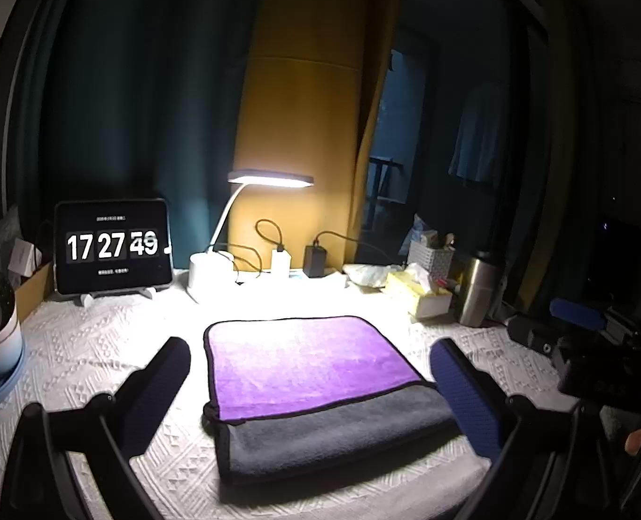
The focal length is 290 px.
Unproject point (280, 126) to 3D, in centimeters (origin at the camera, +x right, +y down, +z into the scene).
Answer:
(-7.9, -27.3, 54.3)

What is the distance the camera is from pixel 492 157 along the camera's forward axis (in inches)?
61.24

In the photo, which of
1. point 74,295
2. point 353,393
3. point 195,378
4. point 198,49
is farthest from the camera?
point 198,49

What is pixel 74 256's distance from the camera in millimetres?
393

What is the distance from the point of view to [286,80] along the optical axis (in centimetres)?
50.1

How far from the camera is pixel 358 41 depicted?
49.1 centimetres

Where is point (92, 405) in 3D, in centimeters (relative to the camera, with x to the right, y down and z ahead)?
(-6.8, 4.4, 5.8)

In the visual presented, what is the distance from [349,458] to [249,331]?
273 millimetres

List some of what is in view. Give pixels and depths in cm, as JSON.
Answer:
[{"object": "tablet clock", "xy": [113, 247], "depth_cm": 45.1}, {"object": "lit desk lamp", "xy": [205, 275], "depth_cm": 52.8}, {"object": "white textured tablecloth", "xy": [89, 355], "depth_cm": 29.3}]

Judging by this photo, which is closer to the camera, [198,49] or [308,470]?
[308,470]

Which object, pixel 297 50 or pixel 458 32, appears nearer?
pixel 297 50

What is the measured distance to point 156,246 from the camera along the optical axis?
51.2 centimetres

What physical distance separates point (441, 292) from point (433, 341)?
10.4 cm

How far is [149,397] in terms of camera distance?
7.3 centimetres

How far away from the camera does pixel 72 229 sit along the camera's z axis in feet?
1.29

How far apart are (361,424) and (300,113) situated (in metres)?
0.56

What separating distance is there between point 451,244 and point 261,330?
568 mm

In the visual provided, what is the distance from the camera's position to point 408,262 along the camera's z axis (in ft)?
2.61
